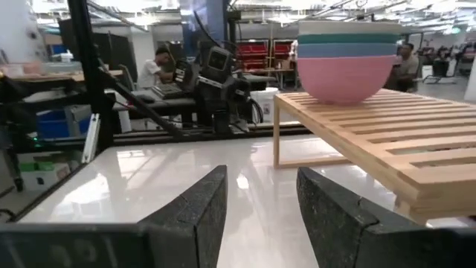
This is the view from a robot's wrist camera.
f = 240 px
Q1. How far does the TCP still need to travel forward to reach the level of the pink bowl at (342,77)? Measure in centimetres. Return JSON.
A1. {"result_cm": 25.8}

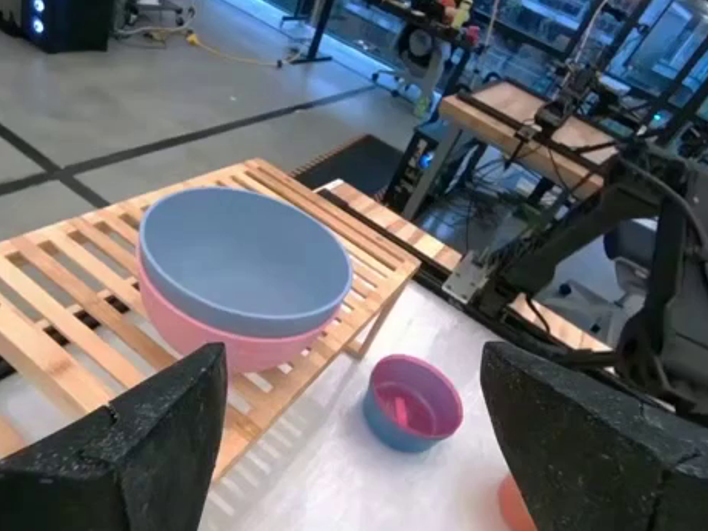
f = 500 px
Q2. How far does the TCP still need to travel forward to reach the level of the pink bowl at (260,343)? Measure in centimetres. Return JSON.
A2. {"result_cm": 19.6}

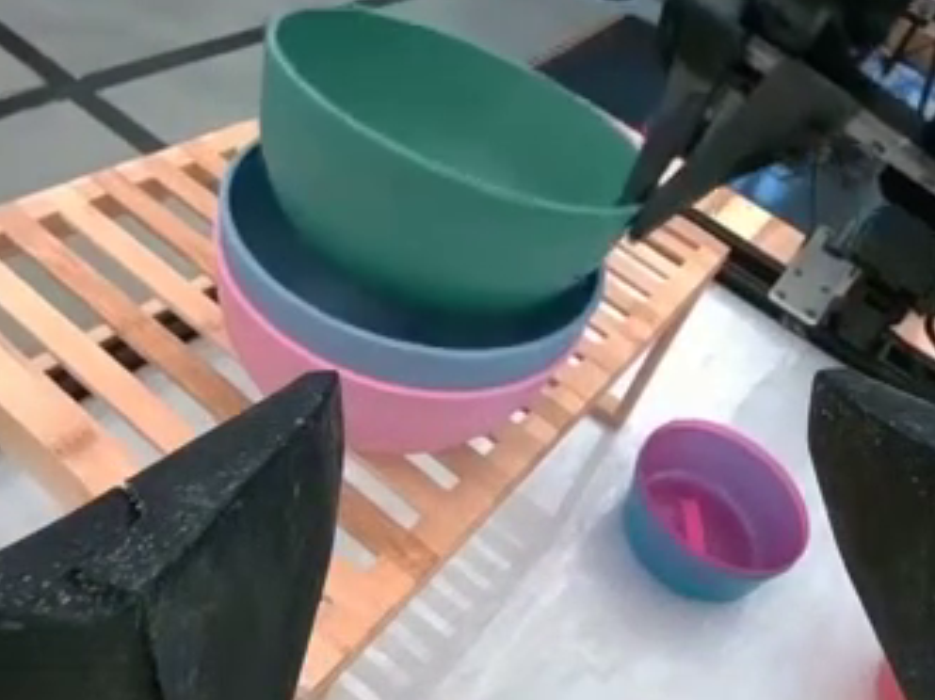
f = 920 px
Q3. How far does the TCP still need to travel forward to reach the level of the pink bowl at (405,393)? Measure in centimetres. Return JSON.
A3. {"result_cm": 18.7}

